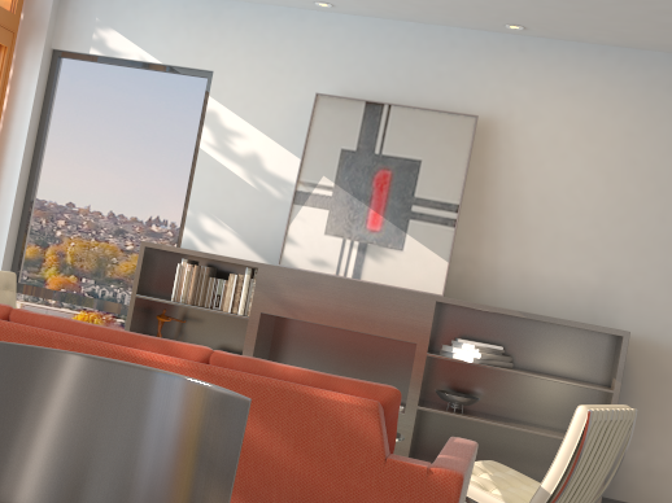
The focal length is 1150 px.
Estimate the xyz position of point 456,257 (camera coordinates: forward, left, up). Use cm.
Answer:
(857, -87, -4)

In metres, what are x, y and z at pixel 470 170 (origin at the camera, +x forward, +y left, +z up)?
(8.58, -0.97, 0.60)

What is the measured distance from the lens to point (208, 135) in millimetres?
8915

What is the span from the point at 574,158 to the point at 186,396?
6.91m

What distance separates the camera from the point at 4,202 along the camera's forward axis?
356 inches

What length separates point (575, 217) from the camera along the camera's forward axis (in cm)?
844

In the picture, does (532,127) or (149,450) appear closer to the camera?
(149,450)

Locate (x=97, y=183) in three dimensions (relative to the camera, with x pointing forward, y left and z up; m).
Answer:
(9.13, 1.92, 0.55)

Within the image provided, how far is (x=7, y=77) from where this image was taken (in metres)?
9.00

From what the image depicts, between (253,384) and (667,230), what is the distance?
207 inches

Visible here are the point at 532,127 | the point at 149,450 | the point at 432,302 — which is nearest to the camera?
the point at 149,450

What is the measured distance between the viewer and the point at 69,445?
1915 millimetres

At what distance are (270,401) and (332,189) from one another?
477 cm

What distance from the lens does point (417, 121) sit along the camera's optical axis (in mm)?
8504

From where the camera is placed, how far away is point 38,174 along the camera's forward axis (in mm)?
9218

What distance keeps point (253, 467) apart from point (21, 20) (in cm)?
634

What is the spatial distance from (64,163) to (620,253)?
4.33 m

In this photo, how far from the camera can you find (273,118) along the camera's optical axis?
29.0 ft

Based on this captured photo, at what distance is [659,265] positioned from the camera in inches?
328

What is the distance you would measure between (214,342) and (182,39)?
2.41 meters

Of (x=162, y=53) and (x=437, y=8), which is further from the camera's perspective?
(x=162, y=53)

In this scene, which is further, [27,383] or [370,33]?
[370,33]

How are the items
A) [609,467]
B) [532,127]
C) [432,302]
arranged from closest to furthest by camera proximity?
[609,467], [432,302], [532,127]
